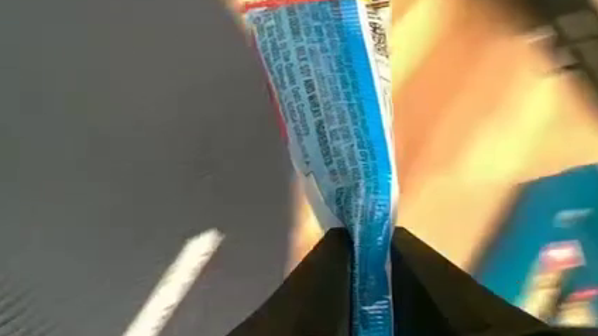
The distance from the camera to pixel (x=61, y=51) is 23.3 centimetres.
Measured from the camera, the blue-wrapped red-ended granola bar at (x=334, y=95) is 10.5 centimetres away.
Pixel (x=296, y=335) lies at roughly 5.9 centimetres from the camera.
